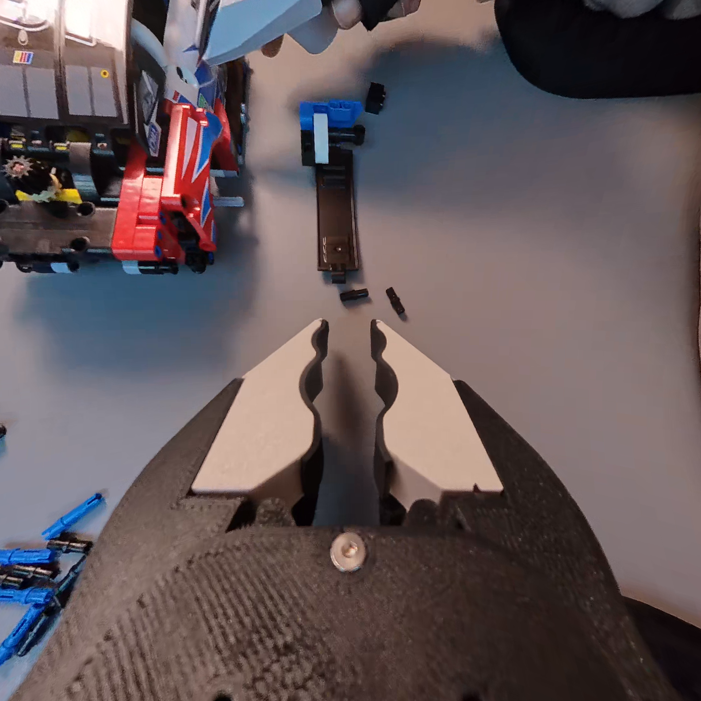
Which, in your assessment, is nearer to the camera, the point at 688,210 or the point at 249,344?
the point at 249,344

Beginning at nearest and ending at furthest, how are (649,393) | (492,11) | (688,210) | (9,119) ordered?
(9,119)
(649,393)
(688,210)
(492,11)

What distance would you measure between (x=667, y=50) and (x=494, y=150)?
0.15 m

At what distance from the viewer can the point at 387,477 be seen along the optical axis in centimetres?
7.3

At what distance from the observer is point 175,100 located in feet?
0.46

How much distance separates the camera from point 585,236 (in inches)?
7.64

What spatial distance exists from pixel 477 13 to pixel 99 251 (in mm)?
325

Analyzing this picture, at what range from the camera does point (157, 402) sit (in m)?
0.15

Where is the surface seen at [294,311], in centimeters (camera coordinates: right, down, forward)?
(-3.2, -2.2, 16.8)

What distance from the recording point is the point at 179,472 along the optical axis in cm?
6.7

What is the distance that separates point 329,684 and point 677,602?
8.46 inches

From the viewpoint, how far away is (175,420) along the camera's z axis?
0.15 m

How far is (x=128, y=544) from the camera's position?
2.13 inches

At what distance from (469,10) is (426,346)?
279 millimetres

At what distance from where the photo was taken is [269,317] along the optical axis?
166 mm

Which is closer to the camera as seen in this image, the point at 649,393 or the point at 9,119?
the point at 9,119

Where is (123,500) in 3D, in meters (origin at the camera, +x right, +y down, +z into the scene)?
(-0.047, 0.031, 0.061)

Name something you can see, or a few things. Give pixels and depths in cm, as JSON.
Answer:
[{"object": "long black panel", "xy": [337, 212], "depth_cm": 18.1}]
